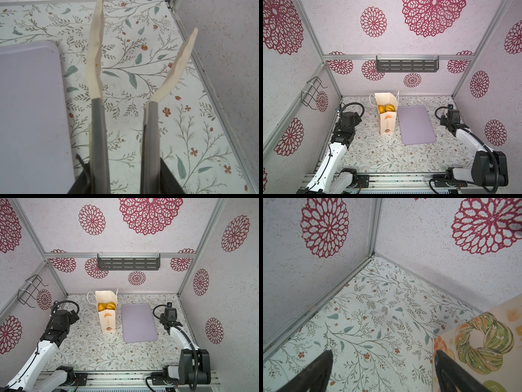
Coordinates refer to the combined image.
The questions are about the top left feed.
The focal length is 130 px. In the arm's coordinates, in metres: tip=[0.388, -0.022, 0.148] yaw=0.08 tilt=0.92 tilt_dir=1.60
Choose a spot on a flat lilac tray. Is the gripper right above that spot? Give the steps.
Flat lilac tray: pixel (3, 118)
Going straight down, the gripper lands at: (119, 160)
Gap right in the picture ≈ -0.199 m
Gap up in the picture ≈ 0.060 m
Picture right, in the arm's axes = (cos(yaw), sin(yaw)) = (cos(0.08), sin(0.08)) = (0.997, 0.080)
Picture up, in the arm's axes = (-sin(yaw), cos(yaw)) = (-0.080, 0.997)
Move = gap right * picture right + gap up * picture up = -0.199 * (0.997, 0.080) + 0.060 * (-0.080, 0.997) = (-0.203, 0.044) m
New position = tip + move = (0.388, -0.022) + (-0.203, 0.044) = (0.185, 0.022) m
Distance to move = sqrt((-0.203)^2 + 0.044^2) = 0.208 m
Lined up (within 0.02 m)? 0.208 >= 0.02, so no
